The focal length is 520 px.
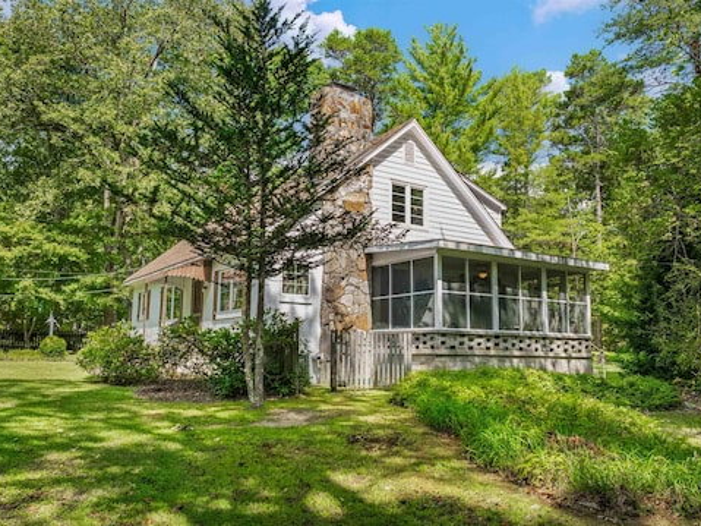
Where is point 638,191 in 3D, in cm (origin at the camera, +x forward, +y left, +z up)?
(1765, -997, 248)

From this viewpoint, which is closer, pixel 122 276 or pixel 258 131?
pixel 258 131

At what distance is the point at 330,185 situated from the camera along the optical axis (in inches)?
373

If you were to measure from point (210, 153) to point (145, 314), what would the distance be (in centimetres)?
1659

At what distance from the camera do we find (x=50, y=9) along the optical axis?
89.0 feet

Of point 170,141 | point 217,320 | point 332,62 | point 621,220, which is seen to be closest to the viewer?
point 170,141

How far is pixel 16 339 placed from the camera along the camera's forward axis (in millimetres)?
28276

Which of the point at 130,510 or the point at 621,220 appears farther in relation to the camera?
the point at 621,220

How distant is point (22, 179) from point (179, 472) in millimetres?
29377

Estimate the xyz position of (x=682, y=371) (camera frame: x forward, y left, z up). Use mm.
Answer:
(16803, -10971, -3570)

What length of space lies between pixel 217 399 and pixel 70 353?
21.1 metres

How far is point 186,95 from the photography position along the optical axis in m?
8.77

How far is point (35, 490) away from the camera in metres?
4.55

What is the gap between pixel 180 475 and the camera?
5.03 meters

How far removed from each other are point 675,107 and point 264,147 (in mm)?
6668

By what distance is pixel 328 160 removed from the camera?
9.52 metres

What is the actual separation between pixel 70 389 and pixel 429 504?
1012 cm

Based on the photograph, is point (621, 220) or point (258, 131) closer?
point (258, 131)

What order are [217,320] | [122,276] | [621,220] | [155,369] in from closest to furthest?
[155,369] → [217,320] → [621,220] → [122,276]

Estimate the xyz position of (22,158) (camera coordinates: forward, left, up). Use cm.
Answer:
(2893, 1783, 567)

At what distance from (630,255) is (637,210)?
526cm

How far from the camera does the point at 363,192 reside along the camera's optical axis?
15.9 meters

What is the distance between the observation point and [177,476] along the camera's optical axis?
499 centimetres
